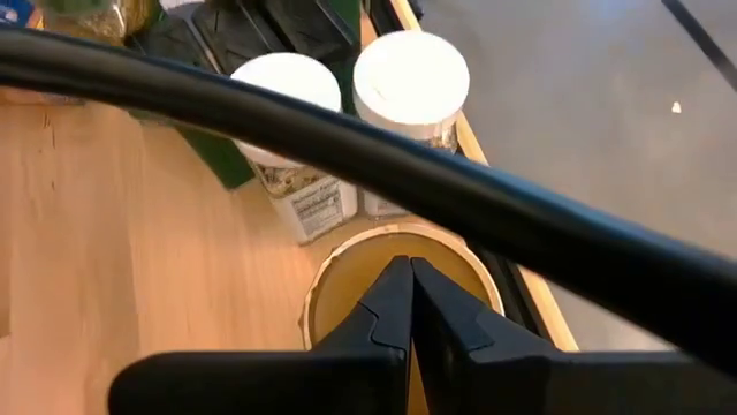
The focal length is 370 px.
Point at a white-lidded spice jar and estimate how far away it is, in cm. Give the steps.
Pixel: (410, 70)
Endpoints: (354, 69), (464, 99)
Size in the image = √((464 − 354)² + (99 − 69)²) = 114 px
Physical size ≈ 4.2 cm
Distance from the camera = focal length × physical size / size in the image = 370 × 4.2 / 114 = 13.6 cm
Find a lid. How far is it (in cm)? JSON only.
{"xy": [290, 74], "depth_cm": 13.7}
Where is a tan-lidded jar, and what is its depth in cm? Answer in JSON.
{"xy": [349, 271], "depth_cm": 12.9}
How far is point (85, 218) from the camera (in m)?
0.273
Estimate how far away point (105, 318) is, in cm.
24.9
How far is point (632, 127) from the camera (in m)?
1.256
